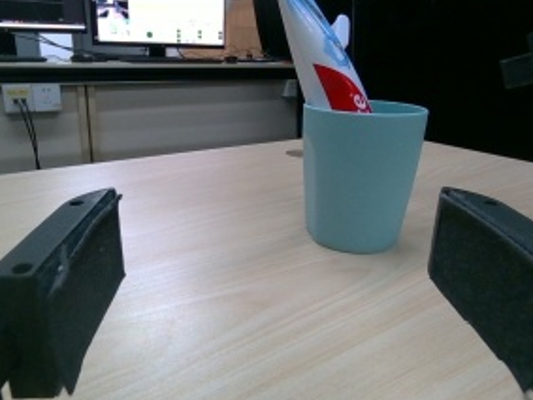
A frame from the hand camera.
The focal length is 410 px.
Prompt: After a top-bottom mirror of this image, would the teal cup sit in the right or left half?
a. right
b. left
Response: a

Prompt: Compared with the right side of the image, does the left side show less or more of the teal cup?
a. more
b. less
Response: b

